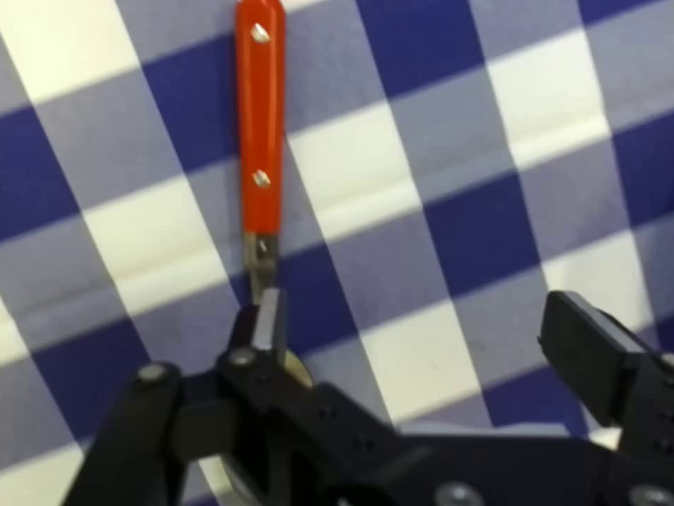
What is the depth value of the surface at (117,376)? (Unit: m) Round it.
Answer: Maybe 0.20 metres.
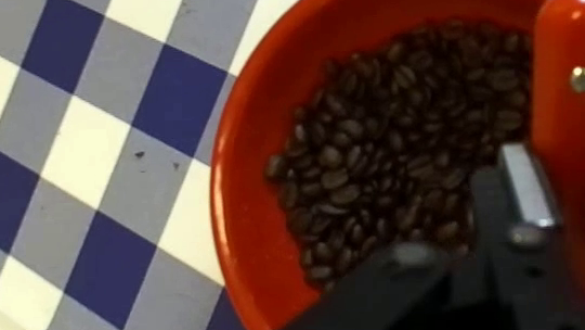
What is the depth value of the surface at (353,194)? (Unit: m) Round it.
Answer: Maybe 0.31 metres.
